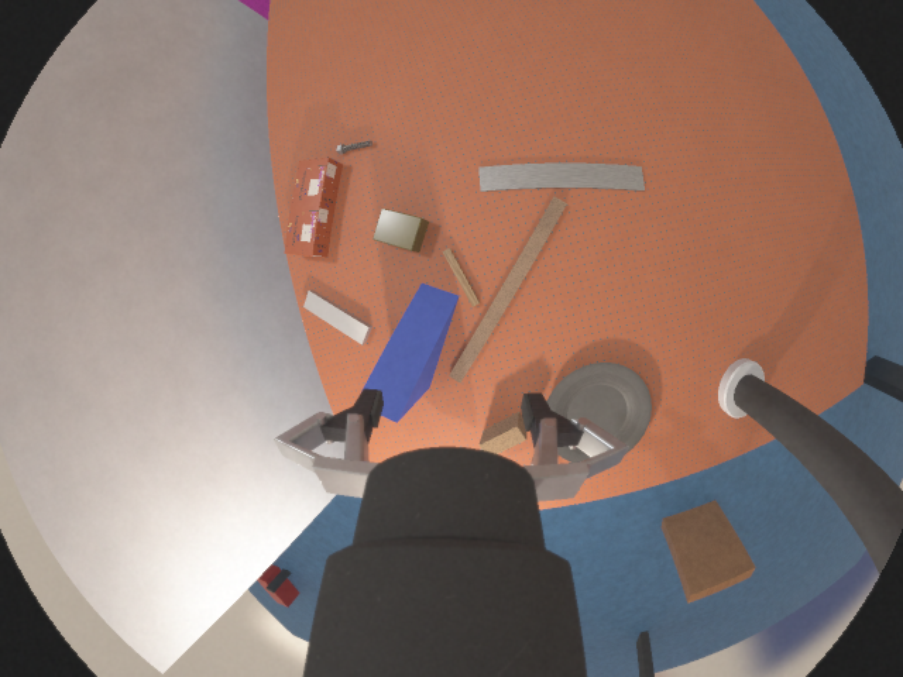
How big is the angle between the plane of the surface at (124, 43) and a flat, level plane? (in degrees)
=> About 90°.
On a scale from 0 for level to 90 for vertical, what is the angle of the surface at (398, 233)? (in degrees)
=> About 0°.
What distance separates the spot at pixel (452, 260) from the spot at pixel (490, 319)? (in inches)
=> About 4 inches.
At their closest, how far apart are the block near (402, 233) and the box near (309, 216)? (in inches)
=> About 4 inches.
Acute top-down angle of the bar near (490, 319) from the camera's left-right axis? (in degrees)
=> About 61°.
